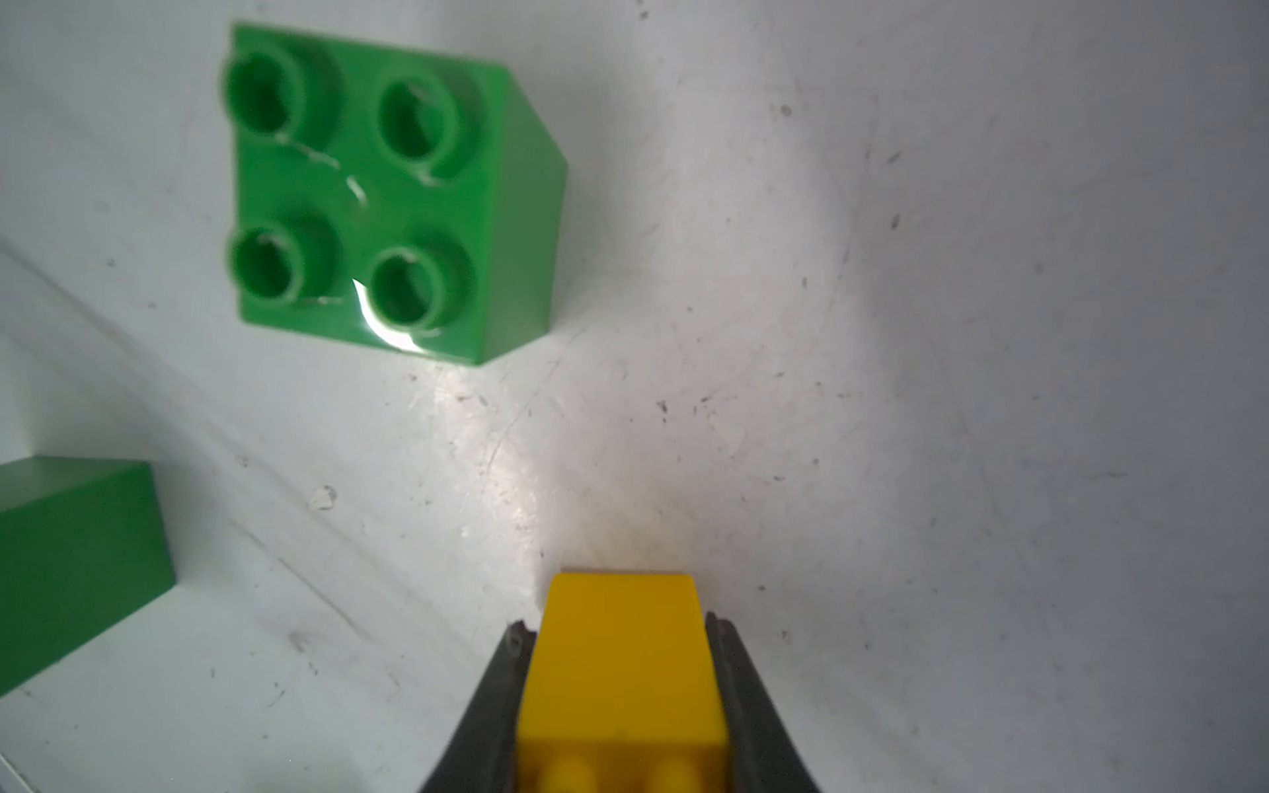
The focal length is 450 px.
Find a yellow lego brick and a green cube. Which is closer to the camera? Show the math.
Yellow lego brick: at (623, 728), depth: about 6.5 cm
Green cube: at (103, 530), depth: about 9.5 cm
Compare the depths: 6.5 < 9.5
Closer to the camera: yellow lego brick
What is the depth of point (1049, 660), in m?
0.10
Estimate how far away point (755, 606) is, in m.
0.10
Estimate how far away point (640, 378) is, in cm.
9.1
